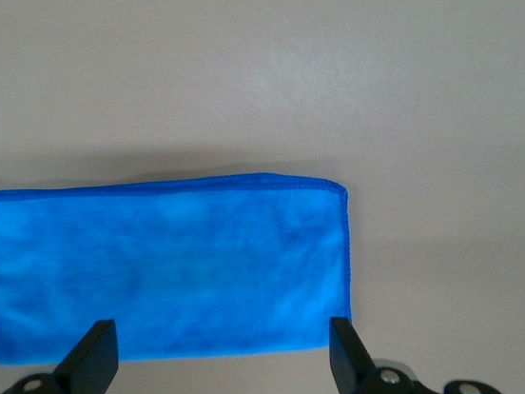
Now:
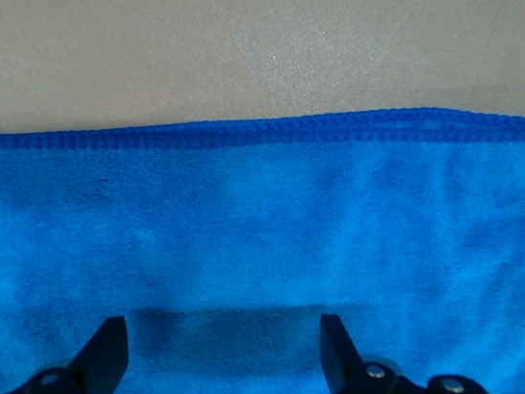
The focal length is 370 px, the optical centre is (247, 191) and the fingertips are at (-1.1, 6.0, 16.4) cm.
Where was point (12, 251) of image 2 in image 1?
[56, 248]
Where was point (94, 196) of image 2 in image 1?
[98, 219]
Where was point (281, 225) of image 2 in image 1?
[193, 232]
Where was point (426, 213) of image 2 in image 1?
[264, 225]
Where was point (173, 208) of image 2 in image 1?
[138, 224]
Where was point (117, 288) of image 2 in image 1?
[111, 266]
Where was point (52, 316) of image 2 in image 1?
[78, 281]
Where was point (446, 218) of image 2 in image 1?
[275, 228]
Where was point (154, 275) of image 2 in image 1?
[130, 259]
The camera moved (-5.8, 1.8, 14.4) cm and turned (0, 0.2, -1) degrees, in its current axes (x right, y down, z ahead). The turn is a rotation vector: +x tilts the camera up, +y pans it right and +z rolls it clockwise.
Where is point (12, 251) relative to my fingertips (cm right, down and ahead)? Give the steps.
Same point in image 1: (56, 248)
Lens distortion: small
With the camera's turn undone = (56, 248) rotated by (0, -0.2, 1) degrees = (53, 245)
Shift in x = 53 - 12 = 41 px
Pixels from centre = 53 - 247 = -194 px
Depth = (focal length · move right - pixels from centre · move ahead) / shift = (370 · (-5.8) - (-194) · 14.4) / 41 = (-2146 - (-2793.6)) / 41 = 647.6 / 41 = 15.8 cm
Right of the camera = (x - centre x) · depth / focal length = (12 - 247) · 15.8 / 370 = -10.0 cm
Down from the camera = (y - centre y) · depth / focal length = (251 - 191) · 15.8 / 370 = 2.6 cm
Offset = (right, down, depth) - fingertips = (-10.0, 2.6, 15.8) - (-1.1, 6.0, 16.4) = (-8.9, -3.4, -0.6) cm
If I closed now, would that point be between the fingertips? no
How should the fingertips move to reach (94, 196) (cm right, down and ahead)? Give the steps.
Same point in image 1: (98, 219)
Lens distortion: small
With the camera's turn undone = (98, 219) rotated by (0, -0.2, 1) degrees = (96, 216)
Shift in y = 216 - 196 = 20 px
Pixels from centre = 216 - 191 = 25 px
Depth = (focal length · move down - pixels from centre · move ahead) / shift = (370 · 1.8 - 25 · 14.4) / 20 = (666 - 360) / 20 = 306 / 20 = 15.3 cm
Right of the camera = (x - centre x) · depth / focal length = (94 - 247) · 15.3 / 370 = -6.3 cm
Down from the camera = (y - centre y) · depth / focal length = (196 - 191) · 15.3 / 370 = 0.2 cm
Offset = (right, down, depth) - fingertips = (-6.3, 0.2, 15.3) - (-1.1, 6.0, 16.4) = (-5.2, -5.8, -1.1) cm
If I closed now, would that point be between the fingertips? no
